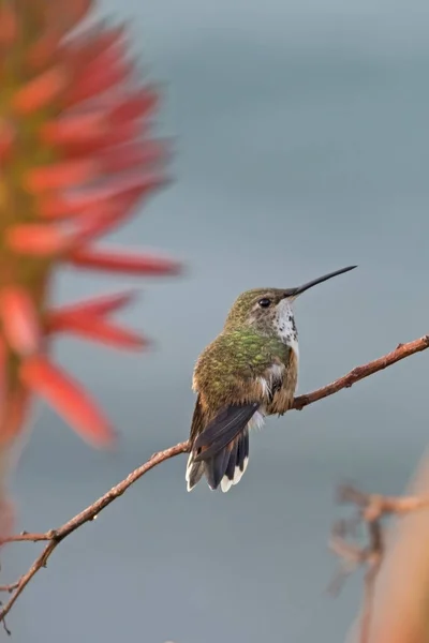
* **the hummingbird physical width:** 2.4 cm
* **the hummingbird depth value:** 35.7 cm
